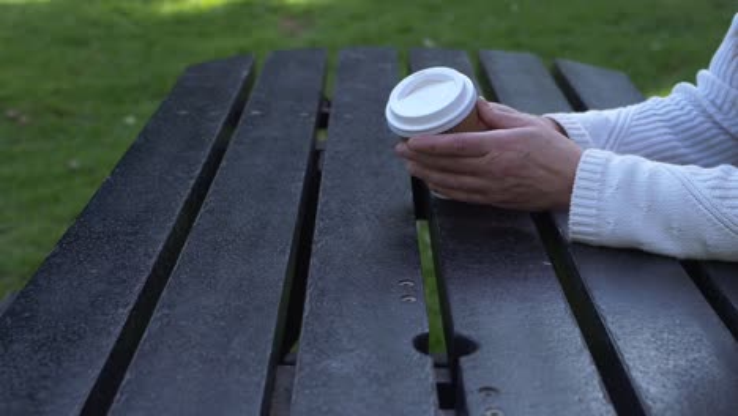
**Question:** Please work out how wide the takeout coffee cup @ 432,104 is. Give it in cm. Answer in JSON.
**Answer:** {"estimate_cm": 9.0}

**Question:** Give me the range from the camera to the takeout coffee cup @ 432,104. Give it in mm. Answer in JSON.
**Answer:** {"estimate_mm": 1596}

